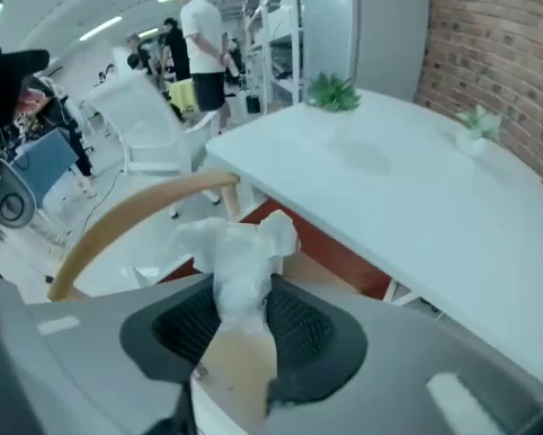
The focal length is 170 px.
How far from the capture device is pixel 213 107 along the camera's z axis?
148.5 cm

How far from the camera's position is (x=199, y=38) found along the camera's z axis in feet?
2.730

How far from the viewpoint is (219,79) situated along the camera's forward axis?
1.297 meters

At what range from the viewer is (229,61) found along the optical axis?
116.6 centimetres

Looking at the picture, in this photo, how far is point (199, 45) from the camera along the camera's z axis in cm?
89.0

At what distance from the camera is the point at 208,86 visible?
1.283 meters

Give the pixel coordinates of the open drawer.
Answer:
(236,367)

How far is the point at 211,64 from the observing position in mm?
1106
